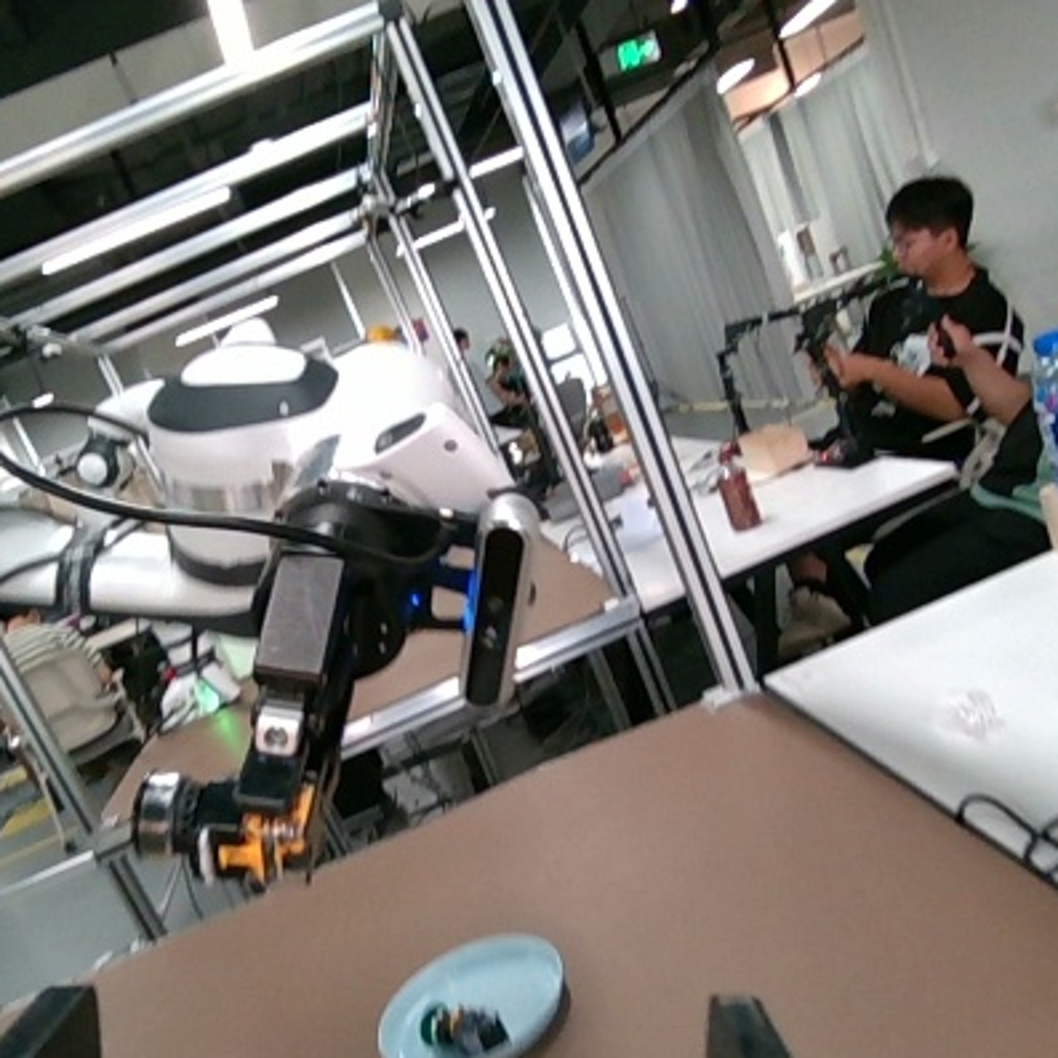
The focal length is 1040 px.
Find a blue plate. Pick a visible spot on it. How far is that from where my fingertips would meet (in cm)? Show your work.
Where the fingertips would meet: at (413, 1016), depth ≈ 16.4 cm
Blue plate: at (507, 976), depth ≈ 97.5 cm
Forward = object depth − fingertip depth = 97.5 − 16.4 = 81.1 cm
Right of the fingertips ≈ 3.6 cm
Down from the fingertips ≈ 25.8 cm
Total distance = √(forward² + right² + down²) = √(81.1² + 3.6² + 25.8²) = 85.2 cm
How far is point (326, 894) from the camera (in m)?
1.342
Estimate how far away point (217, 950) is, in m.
1.309
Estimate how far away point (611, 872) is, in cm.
110.9
